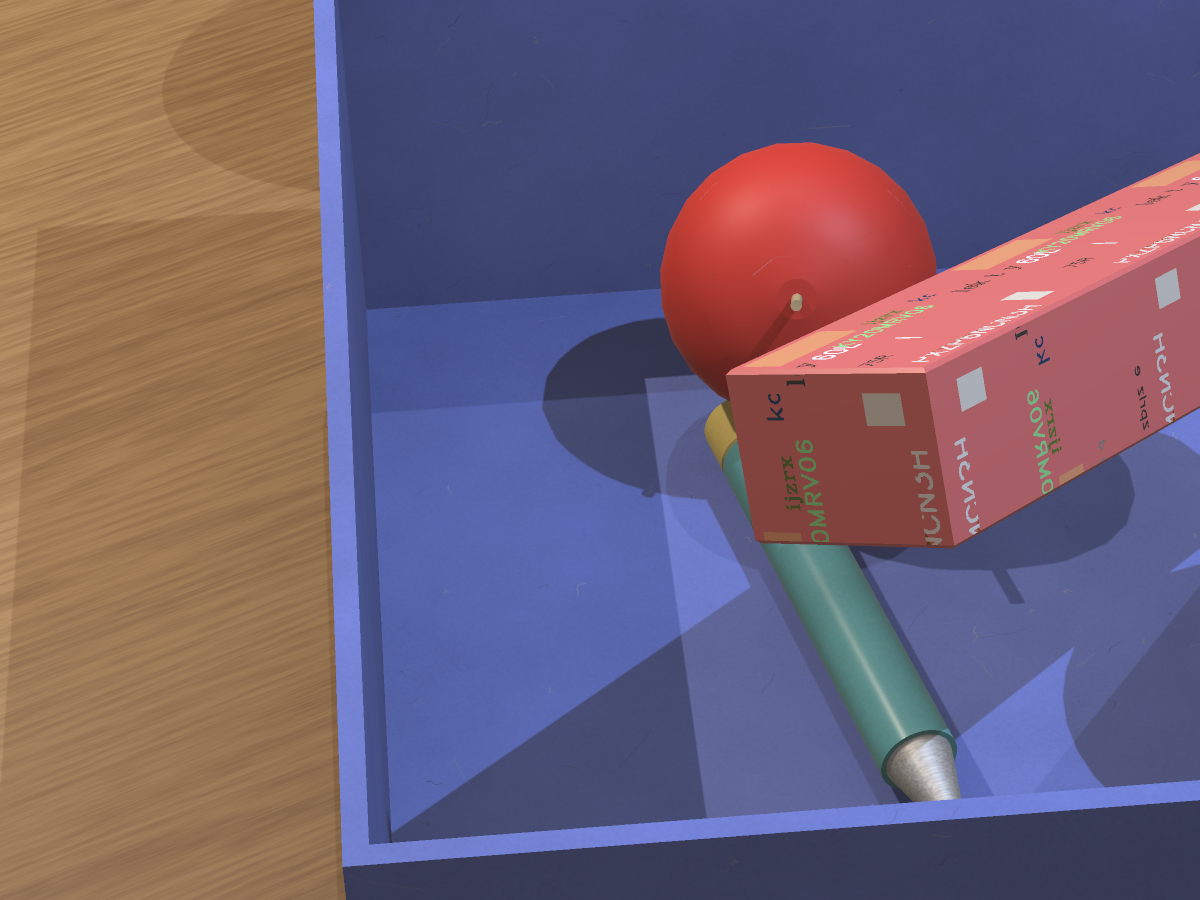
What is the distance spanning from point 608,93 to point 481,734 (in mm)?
169

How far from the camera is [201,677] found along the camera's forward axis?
796 mm

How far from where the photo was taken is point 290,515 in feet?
2.744

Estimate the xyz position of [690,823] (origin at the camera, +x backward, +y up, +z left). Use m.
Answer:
(-0.592, -0.063, -0.015)

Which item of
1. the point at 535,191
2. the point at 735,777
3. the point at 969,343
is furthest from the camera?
the point at 535,191

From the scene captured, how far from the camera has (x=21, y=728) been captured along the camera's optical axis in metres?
0.785

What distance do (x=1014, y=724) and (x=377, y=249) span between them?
8.28 inches

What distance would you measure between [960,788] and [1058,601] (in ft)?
0.208

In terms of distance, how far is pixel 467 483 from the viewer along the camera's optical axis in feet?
2.740

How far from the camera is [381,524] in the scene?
2.706 ft

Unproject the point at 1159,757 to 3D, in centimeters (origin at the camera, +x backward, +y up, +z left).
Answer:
(-76.1, -6.7, -12.1)

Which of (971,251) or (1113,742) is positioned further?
(971,251)

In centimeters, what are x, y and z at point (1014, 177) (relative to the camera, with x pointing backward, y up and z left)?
(-87.5, 6.8, -10.3)

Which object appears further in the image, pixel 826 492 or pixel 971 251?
pixel 971 251

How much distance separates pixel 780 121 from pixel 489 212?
0.247 feet

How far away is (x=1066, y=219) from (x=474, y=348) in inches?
7.78

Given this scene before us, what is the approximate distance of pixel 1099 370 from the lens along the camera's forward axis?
2.157 feet

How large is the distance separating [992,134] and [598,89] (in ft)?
0.325

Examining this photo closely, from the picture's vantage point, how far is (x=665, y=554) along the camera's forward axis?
2.672 ft

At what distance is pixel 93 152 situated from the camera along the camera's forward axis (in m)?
0.949

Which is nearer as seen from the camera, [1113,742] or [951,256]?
[1113,742]

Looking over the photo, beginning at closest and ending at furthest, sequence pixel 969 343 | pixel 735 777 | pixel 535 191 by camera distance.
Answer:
pixel 969 343
pixel 735 777
pixel 535 191

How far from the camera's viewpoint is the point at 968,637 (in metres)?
0.791
